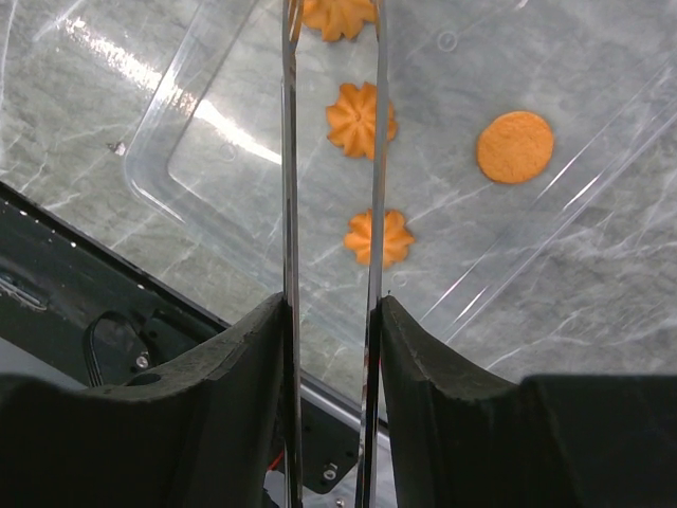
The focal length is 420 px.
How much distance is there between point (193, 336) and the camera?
1.043 ft

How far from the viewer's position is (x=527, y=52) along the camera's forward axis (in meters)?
0.23

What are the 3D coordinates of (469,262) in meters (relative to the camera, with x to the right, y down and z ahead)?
(0.082, 0.008, 0.278)

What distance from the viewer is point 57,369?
0.34 meters

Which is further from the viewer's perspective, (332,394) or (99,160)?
(332,394)

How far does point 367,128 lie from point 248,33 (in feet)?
0.30

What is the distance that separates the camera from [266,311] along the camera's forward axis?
124 millimetres

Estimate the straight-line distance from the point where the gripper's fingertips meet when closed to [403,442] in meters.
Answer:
0.07

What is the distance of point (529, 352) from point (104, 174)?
32.4 cm

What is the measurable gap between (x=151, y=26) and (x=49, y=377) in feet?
0.96

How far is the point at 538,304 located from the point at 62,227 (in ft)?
1.13

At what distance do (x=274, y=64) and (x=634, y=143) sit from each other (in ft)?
0.72

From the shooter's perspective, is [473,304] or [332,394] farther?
[332,394]

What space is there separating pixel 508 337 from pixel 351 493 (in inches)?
7.53

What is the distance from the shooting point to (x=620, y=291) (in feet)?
0.90

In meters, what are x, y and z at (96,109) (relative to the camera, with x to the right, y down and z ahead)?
(-0.164, -0.094, 0.271)

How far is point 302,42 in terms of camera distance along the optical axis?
244 mm

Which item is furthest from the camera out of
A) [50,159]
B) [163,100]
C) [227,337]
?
[50,159]

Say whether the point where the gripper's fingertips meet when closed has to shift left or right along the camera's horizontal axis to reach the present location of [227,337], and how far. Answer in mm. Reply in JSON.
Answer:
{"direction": "left", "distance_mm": 24}

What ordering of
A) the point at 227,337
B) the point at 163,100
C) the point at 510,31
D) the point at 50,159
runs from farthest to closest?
the point at 50,159, the point at 163,100, the point at 510,31, the point at 227,337

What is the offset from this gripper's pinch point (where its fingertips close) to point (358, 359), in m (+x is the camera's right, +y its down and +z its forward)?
(0.014, 0.062, 0.163)

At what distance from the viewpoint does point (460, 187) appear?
26.3cm

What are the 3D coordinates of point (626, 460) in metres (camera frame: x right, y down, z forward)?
(0.020, 0.015, 0.029)

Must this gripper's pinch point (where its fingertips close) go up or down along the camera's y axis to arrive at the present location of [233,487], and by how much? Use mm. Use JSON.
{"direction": "down", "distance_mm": 29}

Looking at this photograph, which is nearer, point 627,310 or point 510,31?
point 510,31

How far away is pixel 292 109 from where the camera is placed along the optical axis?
255 mm

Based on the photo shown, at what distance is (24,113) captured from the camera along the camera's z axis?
0.911 ft
